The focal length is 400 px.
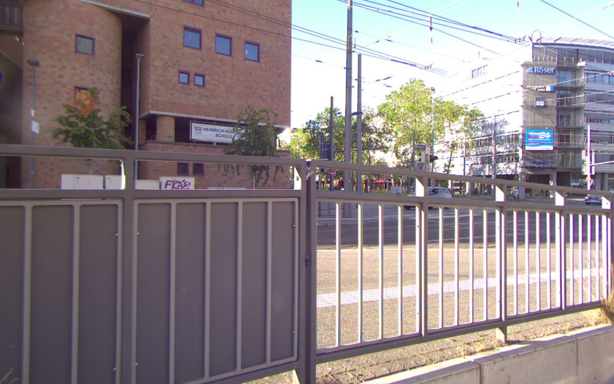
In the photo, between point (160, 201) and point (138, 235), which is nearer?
point (138, 235)

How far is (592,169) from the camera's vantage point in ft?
232

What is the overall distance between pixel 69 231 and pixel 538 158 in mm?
72279

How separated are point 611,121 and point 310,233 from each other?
260 ft

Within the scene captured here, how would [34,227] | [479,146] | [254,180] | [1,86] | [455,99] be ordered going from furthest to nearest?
[479,146]
[455,99]
[1,86]
[254,180]
[34,227]

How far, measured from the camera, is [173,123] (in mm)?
34079

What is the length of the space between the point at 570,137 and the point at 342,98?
221 ft

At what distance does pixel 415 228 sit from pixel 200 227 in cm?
685

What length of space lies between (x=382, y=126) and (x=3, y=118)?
49103mm

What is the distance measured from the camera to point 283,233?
1131 cm

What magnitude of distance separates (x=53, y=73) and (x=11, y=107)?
21.9 meters

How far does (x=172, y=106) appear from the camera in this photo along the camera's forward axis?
94.9ft

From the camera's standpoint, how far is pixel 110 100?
1072 inches

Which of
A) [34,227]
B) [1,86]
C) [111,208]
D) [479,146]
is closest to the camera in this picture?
[34,227]

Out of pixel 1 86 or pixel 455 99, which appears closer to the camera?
pixel 1 86

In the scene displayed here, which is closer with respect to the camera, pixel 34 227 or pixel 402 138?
pixel 34 227

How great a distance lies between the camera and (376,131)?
61994mm

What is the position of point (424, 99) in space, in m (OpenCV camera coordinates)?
(19.27, -14.66, 65.54)

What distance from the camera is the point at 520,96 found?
67.7m

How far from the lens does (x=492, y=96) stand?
73313mm

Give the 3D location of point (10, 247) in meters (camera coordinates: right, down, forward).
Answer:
(-6.02, 1.08, 7.89)

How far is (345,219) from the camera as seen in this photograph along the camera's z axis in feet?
48.7

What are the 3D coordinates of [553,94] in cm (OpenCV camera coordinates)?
(4170, -1588, 6807)
